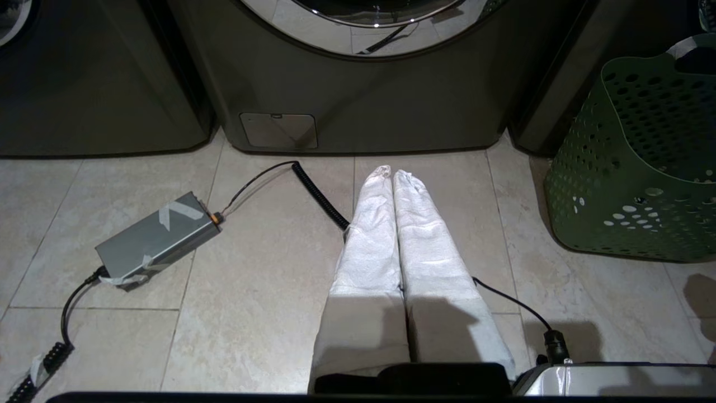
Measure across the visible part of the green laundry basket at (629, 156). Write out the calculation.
Real size: about 38.4 cm
Edge pixels: (629, 56), (629, 257)
Apparent size = 257 - 56 = 201 px
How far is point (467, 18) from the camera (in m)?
0.597
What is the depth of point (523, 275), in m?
0.748
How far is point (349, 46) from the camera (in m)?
0.621
